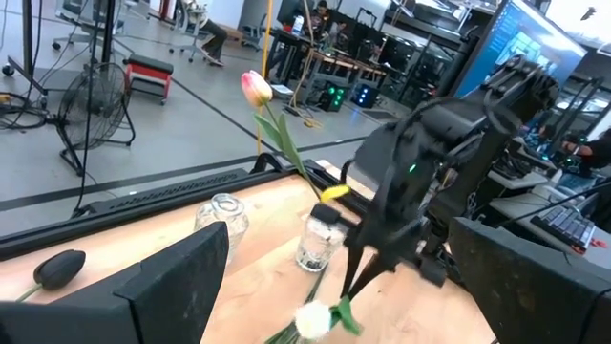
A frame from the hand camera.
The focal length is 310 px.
[request] Does the stem @ (36,287) sit on the left-hand side of the gripper in this picture?
[reply] yes
[request] Give the distance from the end effector fingertips to the vase @ (223,209). (Unit: centimetres)
[reply] Approximately 33.1 cm.
[request] Along the direction of approach, how far does the stem @ (36,287) lie ahead of the tips? (Unit: centimetres)
[reply] 16.9 cm ahead.
[request] In the wrist camera, up or down from the end effector centerline, how far is the stem @ (36,287)? (Unit: centimetres)
[reply] It's 16.9 cm down.
